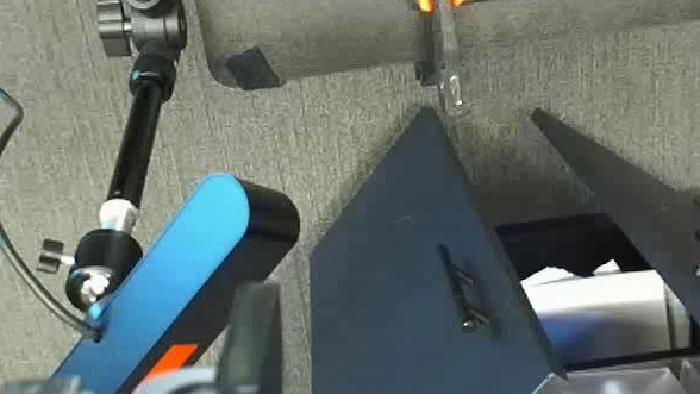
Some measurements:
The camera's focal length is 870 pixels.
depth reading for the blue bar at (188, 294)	0.333 m
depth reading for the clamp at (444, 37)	0.575 m
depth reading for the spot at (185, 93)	1.412 m
